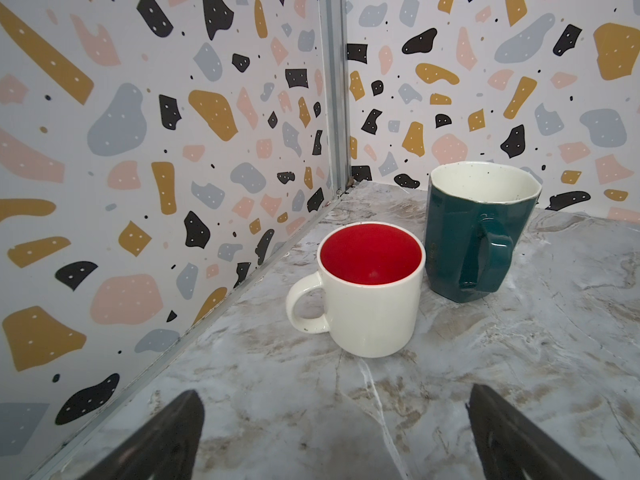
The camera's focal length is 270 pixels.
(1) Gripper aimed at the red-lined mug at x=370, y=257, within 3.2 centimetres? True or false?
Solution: false
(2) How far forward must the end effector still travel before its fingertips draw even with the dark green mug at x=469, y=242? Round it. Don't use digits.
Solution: thirteen centimetres
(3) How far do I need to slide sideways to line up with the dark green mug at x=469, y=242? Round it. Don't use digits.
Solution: right: eleven centimetres
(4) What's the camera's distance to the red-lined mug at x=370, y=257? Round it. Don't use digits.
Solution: twenty-five centimetres
